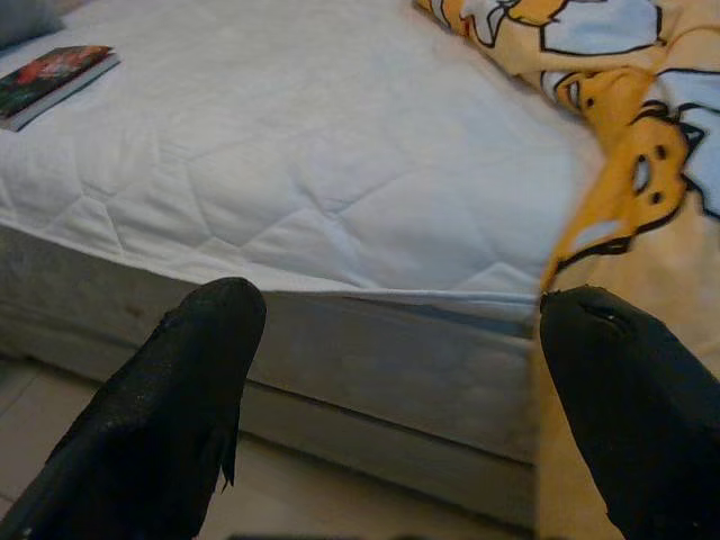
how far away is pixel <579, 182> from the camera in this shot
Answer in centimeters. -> 37.3
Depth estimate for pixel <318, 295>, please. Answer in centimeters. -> 41.9
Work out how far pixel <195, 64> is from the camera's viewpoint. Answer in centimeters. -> 62.3
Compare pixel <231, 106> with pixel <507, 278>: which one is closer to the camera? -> pixel <507, 278>
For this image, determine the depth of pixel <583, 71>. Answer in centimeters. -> 41.6
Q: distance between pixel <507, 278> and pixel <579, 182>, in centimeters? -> 9.9
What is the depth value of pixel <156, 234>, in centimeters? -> 47.4
